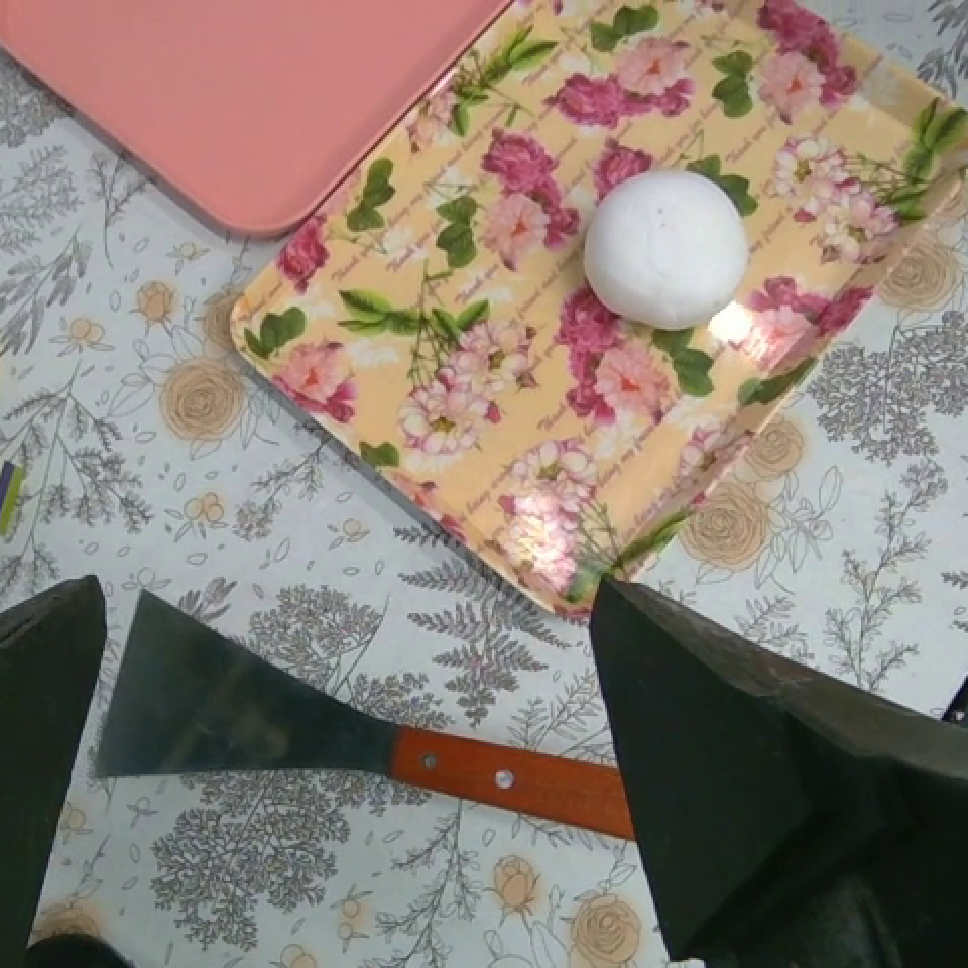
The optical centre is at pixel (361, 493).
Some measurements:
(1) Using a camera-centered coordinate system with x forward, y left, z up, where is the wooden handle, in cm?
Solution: (33.9, -7.6, -11.5)
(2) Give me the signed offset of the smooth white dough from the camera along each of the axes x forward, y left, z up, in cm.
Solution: (35.5, -12.6, 10.4)
